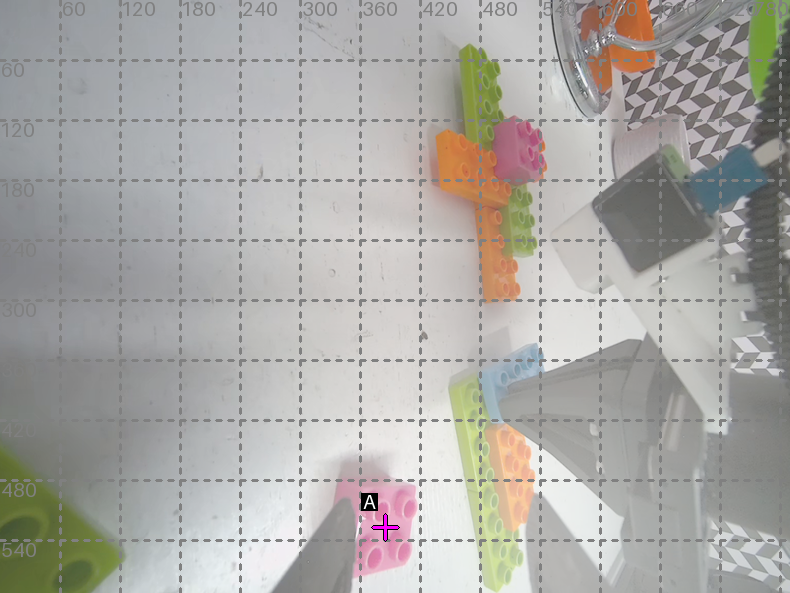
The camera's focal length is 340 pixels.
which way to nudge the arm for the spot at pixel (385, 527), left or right Going by the photo, left.
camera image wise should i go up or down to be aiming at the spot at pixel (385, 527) The answer is down.
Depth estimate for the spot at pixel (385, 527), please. I'd say 0.150 meters.
